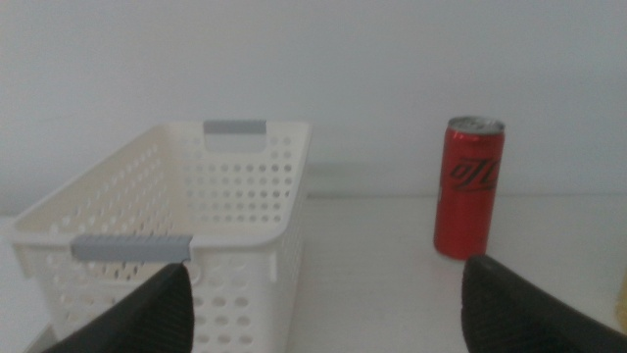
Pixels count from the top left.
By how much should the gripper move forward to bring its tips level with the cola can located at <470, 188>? 30.3 cm
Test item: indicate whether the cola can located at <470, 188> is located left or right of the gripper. right
